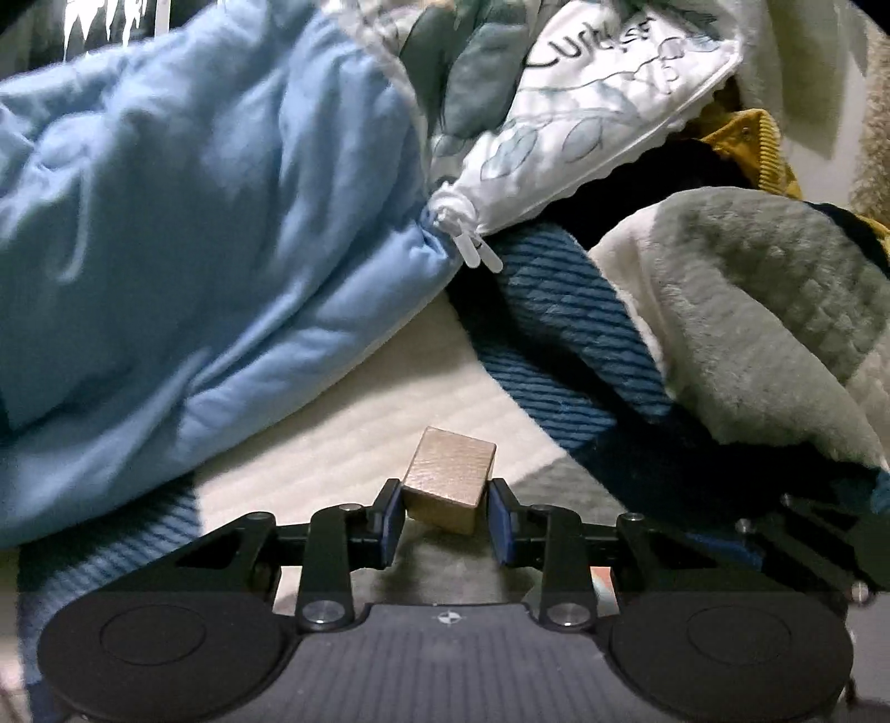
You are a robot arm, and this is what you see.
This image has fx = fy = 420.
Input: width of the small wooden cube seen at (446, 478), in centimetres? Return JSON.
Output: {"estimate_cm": 2.8}
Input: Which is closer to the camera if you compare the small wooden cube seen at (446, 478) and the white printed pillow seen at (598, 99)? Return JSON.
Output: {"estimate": "small wooden cube"}
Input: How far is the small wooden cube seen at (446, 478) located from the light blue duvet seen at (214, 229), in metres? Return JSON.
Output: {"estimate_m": 0.139}
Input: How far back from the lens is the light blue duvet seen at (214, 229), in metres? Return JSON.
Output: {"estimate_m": 0.147}
